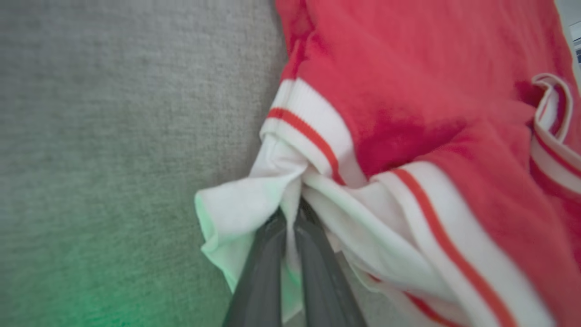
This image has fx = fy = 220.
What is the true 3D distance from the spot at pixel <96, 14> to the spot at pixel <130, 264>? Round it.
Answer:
7 cm.
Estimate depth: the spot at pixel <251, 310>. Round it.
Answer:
5 cm.
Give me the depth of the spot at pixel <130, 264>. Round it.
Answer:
7 cm.
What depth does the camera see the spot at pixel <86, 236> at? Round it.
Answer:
6 cm.
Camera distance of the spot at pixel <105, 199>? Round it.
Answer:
6 cm.
